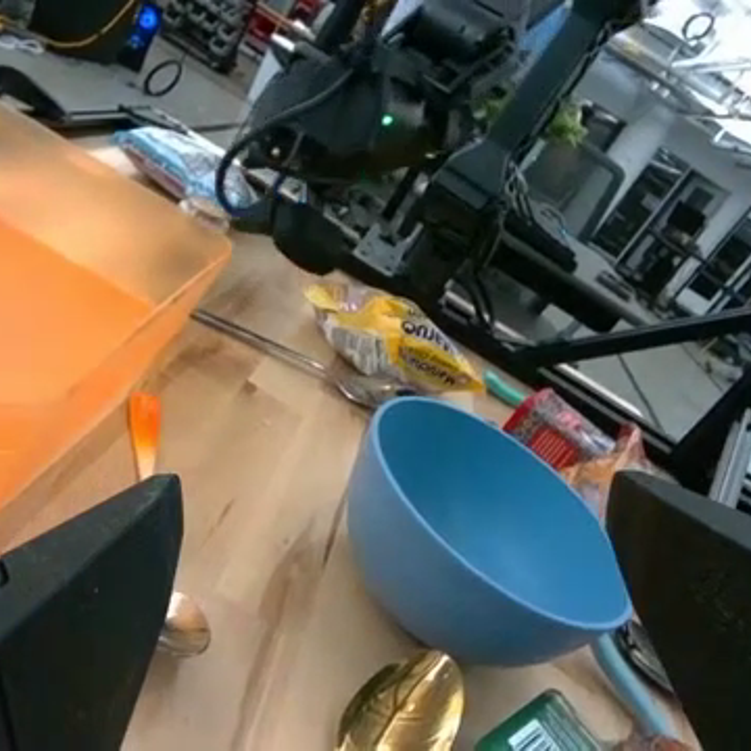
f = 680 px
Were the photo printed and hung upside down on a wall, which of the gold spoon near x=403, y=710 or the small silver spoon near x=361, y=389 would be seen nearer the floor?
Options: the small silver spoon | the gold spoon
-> the small silver spoon
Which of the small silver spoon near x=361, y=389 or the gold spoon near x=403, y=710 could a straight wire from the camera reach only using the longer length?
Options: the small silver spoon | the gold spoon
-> the small silver spoon
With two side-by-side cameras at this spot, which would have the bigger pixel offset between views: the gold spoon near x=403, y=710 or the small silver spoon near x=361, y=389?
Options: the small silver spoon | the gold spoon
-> the gold spoon
